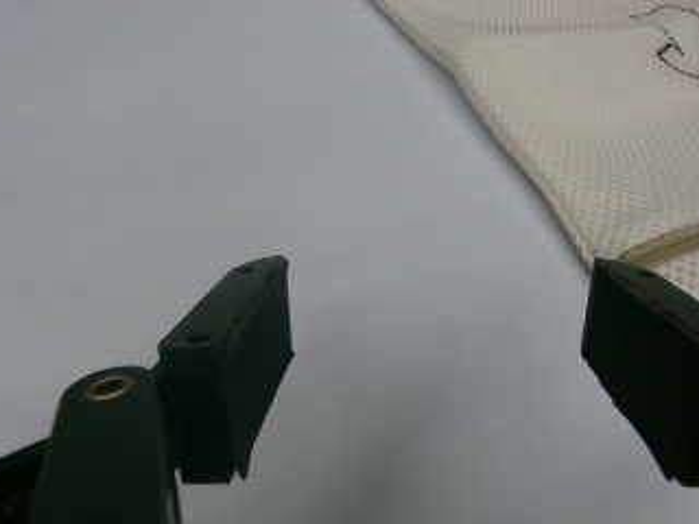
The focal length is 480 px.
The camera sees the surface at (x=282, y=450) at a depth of 141 millimeters.
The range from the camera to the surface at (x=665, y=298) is 77 millimeters.
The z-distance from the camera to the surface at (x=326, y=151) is 206 millimeters.
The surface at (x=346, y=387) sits 150 millimeters from the camera.
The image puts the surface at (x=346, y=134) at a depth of 213 millimeters.
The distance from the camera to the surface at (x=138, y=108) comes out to 221 millimeters.
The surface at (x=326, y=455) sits 140 millimeters from the camera.
